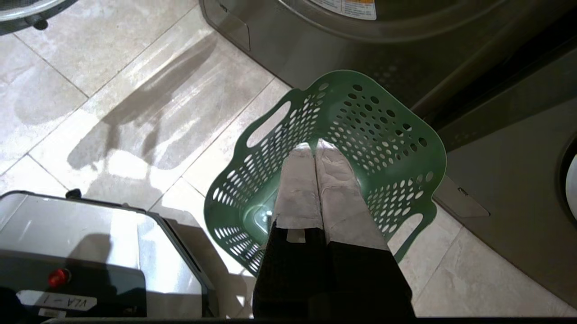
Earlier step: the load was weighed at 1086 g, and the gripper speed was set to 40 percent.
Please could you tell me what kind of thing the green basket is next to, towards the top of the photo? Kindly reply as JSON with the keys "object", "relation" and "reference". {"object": "green basket", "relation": "next to", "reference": "grey appliance with a round door"}
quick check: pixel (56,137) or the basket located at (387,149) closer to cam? The basket located at (387,149).
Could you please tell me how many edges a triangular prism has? Nine edges
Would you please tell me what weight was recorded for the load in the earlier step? 1086 g
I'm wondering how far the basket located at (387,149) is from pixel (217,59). 56.1 centimetres.
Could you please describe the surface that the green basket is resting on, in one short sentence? The basket is resting on a pale tiled floor.
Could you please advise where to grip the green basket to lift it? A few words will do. By a handle opening in its rim.
